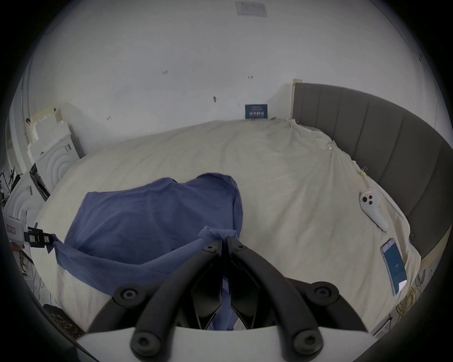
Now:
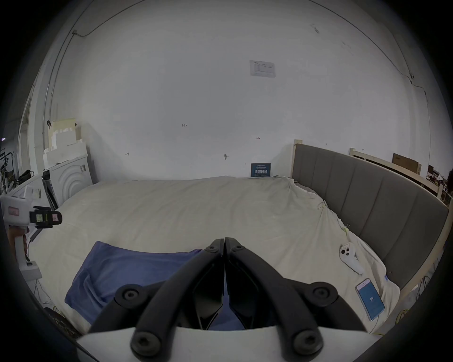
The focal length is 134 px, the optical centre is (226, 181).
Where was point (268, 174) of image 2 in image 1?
[265, 116]
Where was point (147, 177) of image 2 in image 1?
[132, 136]
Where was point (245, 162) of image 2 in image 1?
[238, 104]
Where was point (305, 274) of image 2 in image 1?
[324, 224]
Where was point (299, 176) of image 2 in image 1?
[301, 117]
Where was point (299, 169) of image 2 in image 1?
[301, 109]
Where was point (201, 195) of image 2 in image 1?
[187, 140]
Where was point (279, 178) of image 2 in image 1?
[278, 120]
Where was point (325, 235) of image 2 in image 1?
[340, 177]
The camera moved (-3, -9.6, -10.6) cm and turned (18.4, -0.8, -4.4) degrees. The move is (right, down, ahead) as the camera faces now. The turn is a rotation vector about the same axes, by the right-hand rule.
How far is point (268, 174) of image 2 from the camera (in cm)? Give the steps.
Match in image 1: (265, 116)
Lens distortion: too large to triangulate
Depth by eye ≈ 117.3 cm
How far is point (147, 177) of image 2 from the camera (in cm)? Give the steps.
Match in image 1: (132, 136)
Lens distortion: too large to triangulate
Depth by eye ≈ 116.7 cm
